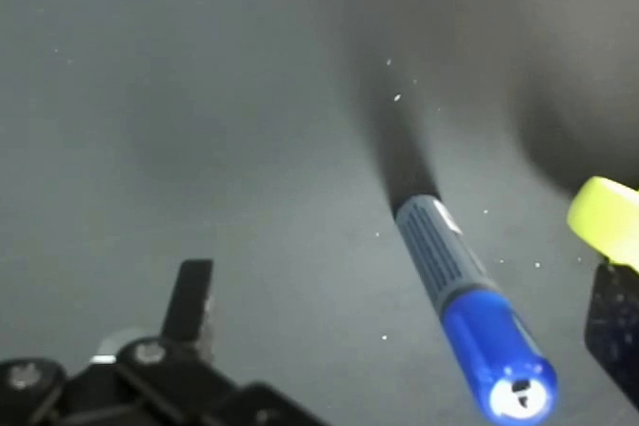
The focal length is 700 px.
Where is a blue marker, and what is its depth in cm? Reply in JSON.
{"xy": [507, 370], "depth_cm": 14.3}
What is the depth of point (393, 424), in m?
0.291
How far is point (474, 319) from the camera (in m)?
0.163
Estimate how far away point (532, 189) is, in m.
0.260
